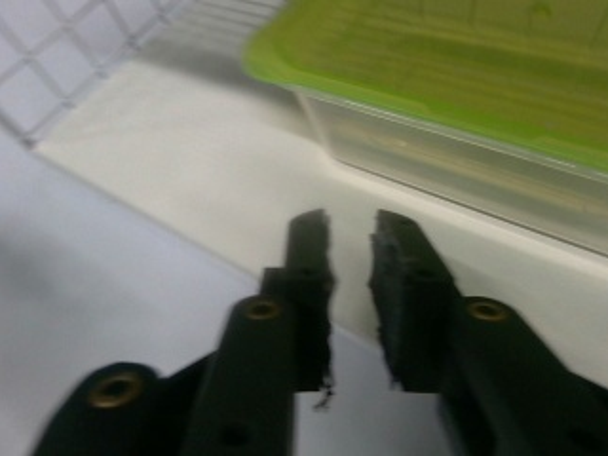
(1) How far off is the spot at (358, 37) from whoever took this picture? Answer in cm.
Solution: 20.5 cm
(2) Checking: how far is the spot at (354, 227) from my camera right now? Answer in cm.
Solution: 14.9 cm
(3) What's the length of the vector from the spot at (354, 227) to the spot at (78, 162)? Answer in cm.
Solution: 13.6 cm
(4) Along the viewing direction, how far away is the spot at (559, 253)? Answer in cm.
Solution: 13.0 cm
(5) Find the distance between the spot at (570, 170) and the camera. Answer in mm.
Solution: 96 mm
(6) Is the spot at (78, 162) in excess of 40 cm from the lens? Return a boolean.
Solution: false
